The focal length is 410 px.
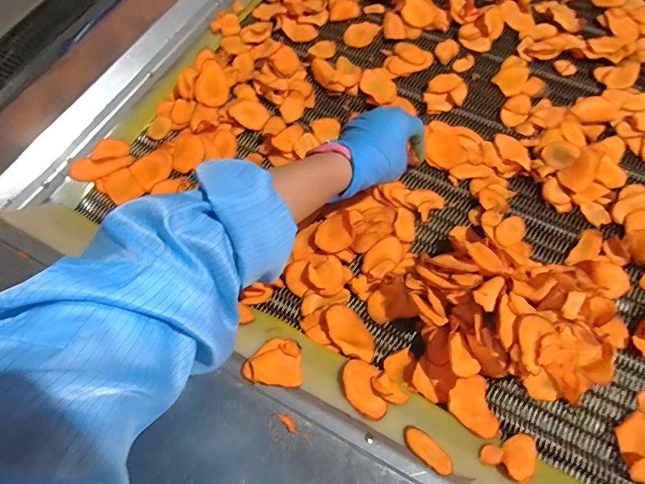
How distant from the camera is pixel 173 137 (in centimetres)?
56.3

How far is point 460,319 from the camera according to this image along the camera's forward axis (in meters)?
0.417

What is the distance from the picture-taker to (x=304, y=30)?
2.108ft

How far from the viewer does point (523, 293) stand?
396 mm

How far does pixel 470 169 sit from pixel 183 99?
396 mm

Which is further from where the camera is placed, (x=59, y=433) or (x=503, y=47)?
(x=503, y=47)

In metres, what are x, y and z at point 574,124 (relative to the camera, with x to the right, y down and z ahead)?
(0.324, -0.149, 0.544)

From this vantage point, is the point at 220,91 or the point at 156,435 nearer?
the point at 156,435

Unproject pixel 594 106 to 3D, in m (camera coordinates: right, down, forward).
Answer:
(0.348, -0.172, 0.546)

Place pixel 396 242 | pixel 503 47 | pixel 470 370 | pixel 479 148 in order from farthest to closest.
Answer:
1. pixel 503 47
2. pixel 479 148
3. pixel 396 242
4. pixel 470 370

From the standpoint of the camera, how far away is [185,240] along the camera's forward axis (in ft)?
0.995

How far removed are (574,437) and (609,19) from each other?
23.88 inches

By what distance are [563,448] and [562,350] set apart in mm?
99

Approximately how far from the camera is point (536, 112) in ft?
1.831

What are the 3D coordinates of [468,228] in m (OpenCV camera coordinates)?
(0.173, -0.015, 0.493)

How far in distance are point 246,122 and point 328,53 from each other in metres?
0.170

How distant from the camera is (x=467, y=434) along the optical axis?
377mm

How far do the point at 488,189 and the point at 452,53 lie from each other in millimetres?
237

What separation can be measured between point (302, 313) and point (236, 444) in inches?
5.96

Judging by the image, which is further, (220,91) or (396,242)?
(220,91)

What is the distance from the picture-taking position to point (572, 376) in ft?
1.297

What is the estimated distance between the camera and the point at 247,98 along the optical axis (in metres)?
0.573

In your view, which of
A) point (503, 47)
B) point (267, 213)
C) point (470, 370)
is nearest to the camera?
point (267, 213)
